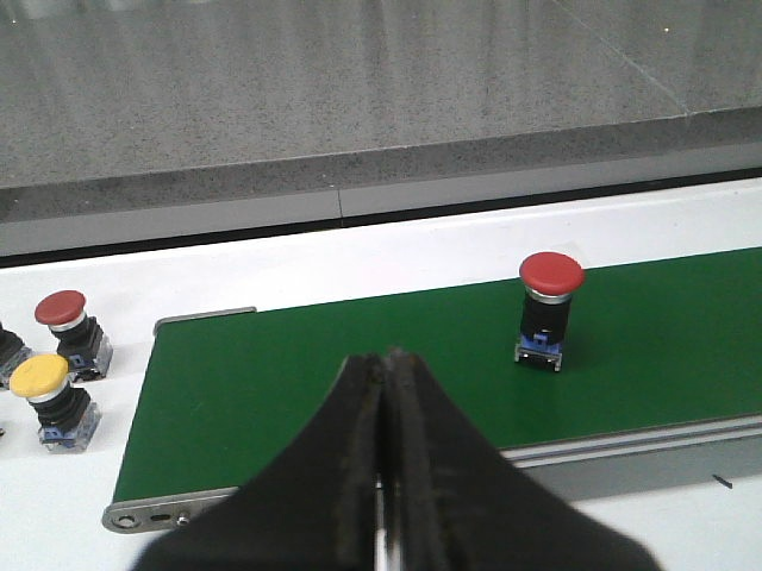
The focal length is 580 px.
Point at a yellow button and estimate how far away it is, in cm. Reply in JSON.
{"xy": [41, 374], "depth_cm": 41.4}
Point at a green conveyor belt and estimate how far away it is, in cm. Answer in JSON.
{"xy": [662, 351], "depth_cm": 40.2}
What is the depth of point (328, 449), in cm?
7.9
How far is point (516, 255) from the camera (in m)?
0.610
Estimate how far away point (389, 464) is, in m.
0.100
